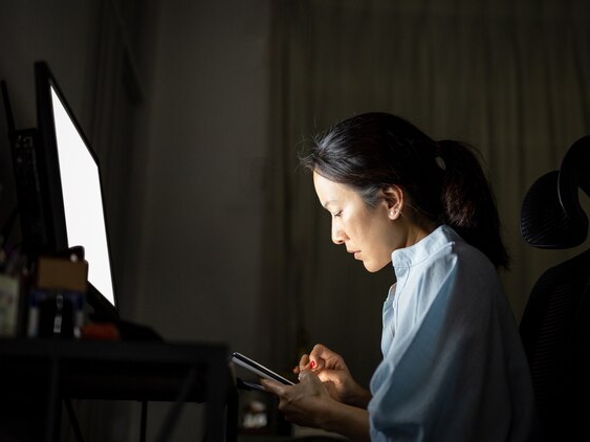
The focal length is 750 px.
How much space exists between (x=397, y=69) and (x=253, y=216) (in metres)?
0.91

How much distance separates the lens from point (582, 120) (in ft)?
10.7

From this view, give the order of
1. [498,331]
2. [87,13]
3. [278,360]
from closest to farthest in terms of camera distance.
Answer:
[498,331] < [87,13] < [278,360]

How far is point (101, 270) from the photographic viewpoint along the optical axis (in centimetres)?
147

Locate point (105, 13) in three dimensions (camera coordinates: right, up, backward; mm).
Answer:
(-591, 649, -2344)

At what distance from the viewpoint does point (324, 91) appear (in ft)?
10.5

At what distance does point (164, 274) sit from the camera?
3093 millimetres

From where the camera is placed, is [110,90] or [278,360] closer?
[110,90]

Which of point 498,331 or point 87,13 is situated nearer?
point 498,331

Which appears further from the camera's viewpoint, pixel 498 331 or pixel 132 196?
pixel 132 196

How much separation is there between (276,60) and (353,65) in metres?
0.34

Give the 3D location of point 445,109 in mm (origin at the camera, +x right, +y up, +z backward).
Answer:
(654, 484, -3238)

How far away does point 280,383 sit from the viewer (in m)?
1.25

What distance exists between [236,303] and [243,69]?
40.3 inches

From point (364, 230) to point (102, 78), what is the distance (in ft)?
3.73

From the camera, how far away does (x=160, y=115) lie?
10.6 feet

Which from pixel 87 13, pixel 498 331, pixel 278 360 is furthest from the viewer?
pixel 278 360

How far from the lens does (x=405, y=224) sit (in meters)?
1.48

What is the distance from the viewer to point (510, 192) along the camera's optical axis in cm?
316

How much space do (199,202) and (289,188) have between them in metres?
0.39

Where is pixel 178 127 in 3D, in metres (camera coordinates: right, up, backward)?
(-0.50, 0.40, -3.22)

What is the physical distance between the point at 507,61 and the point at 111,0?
1763 millimetres

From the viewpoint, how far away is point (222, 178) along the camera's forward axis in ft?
10.4
